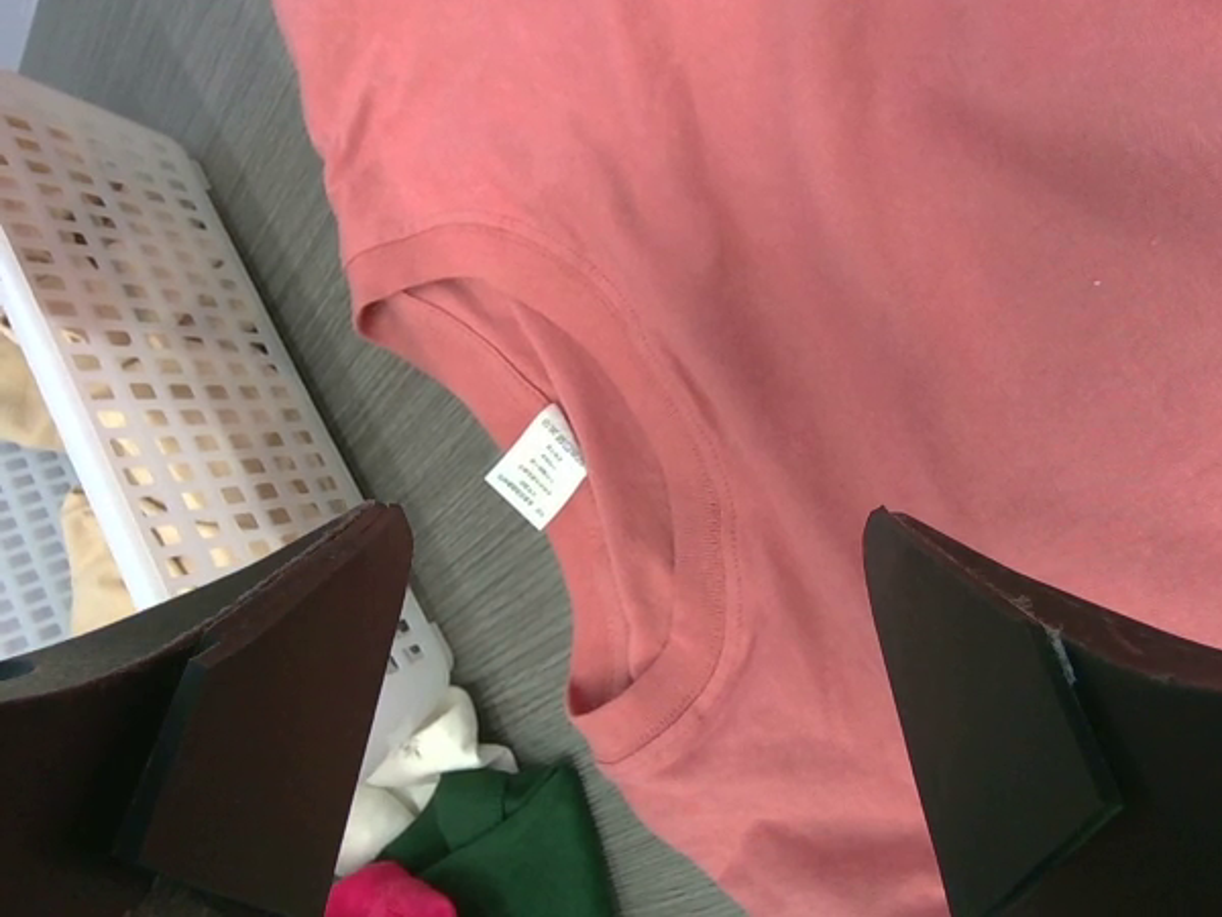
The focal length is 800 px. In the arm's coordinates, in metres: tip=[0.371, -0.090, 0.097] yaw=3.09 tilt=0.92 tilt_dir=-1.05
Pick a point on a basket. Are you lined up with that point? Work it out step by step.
Basket: pixel (206, 459)
Where the gripper would land if lowered vertically: (810, 465)
Gap right in the picture ~ -0.185 m
Gap up in the picture ~ -0.009 m
Picture right, in the arm's axes = (cos(yaw), sin(yaw)) = (cos(3.09), sin(3.09)) = (-0.999, 0.052)
Picture up, in the arm's axes = (-sin(yaw), cos(yaw)) = (-0.052, -0.999)
Move = gap right * picture right + gap up * picture up = -0.185 * (-0.999, 0.052) + (-0.009) * (-0.052, -0.999) = (0.185, -0.001) m
New position = tip + move = (0.371, -0.090) + (0.185, -0.001) = (0.556, -0.091) m
Length of the move = sqrt(0.185**2 + (-0.001)**2) = 0.185 m
Lined up (within 0.02 m)? 0.185 >= 0.02, so no
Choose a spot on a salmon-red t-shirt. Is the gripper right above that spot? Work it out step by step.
Salmon-red t-shirt: pixel (844, 225)
Where the gripper would land if lowered vertically: (810, 465)
Gap right in the picture ~ 0.008 m
Gap up in the picture ~ 0.062 m
Picture right, in the arm's axes = (cos(yaw), sin(yaw)) = (cos(3.09), sin(3.09)) = (-0.999, 0.052)
Picture up, in the arm's axes = (-sin(yaw), cos(yaw)) = (-0.052, -0.999)
Move = gap right * picture right + gap up * picture up = 0.008 * (-0.999, 0.052) + 0.062 * (-0.052, -0.999) = (-0.011, -0.062) m
New position = tip + move = (0.371, -0.090) + (-0.011, -0.062) = (0.360, -0.152) m
Length of the move = sqrt((-0.011)**2 + (-0.062)**2) = 0.063 m
Lined up (within 0.02 m)? 0.063 >= 0.02, so no
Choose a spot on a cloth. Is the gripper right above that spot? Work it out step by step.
Cloth: pixel (510, 844)
Where the gripper would land if lowered vertically: (810, 465)
Gap right in the picture ~ -0.099 m
Gap up in the picture ~ -0.142 m
Picture right, in the arm's axes = (cos(yaw), sin(yaw)) = (cos(3.09), sin(3.09)) = (-0.999, 0.052)
Picture up, in the arm's axes = (-sin(yaw), cos(yaw)) = (-0.052, -0.999)
Move = gap right * picture right + gap up * picture up = -0.099 * (-0.999, 0.052) + (-0.142) * (-0.052, -0.999) = (0.106, 0.137) m
New position = tip + move = (0.371, -0.090) + (0.106, 0.137) = (0.477, 0.047) m
Length of the move = sqrt(0.106**2 + 0.137**2) = 0.173 m
Lined up (within 0.02 m)? 0.173 >= 0.02, so no
